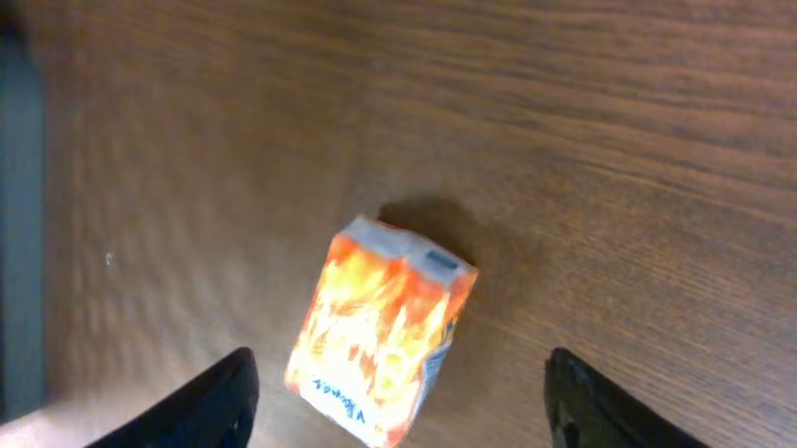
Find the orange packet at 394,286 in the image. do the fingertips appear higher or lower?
Lower.
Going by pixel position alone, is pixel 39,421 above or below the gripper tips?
Below.
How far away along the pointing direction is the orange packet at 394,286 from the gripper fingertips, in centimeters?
4.5 centimeters forward.
